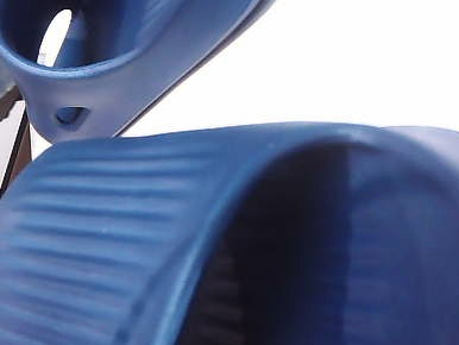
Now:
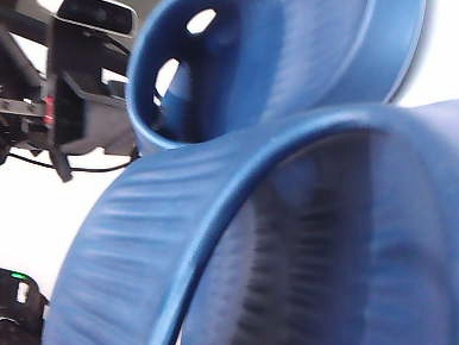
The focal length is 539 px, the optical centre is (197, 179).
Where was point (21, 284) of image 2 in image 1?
out of view
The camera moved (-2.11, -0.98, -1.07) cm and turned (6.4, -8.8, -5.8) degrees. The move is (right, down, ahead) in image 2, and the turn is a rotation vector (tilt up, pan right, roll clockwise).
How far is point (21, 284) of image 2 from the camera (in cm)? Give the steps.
Same point in image 1: out of view, so can't triangulate
Depth by eye ≈ 60.8 cm
